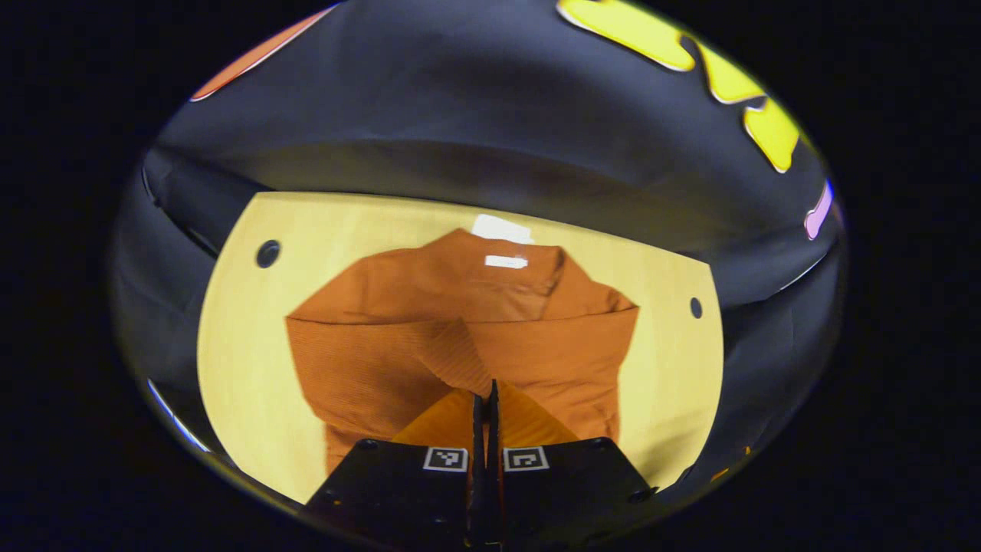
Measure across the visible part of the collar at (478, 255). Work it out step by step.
True size ≈ 20.7 cm
Edges: (423, 245), (561, 272)
Size in the image = √((561 − 423)² + (272 − 245)²) = 141 px
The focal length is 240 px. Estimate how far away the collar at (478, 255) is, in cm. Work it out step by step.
Depth = focal length × true size / size in the image = 240 × 20.7 / 141 = 35.2 cm
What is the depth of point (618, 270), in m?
0.403
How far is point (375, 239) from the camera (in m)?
0.327
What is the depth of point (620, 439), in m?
0.288
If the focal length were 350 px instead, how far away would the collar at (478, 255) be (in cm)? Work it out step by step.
Depth = focal length × true size / size in the image = 350 × 20.7 / 141 = 51.4 cm
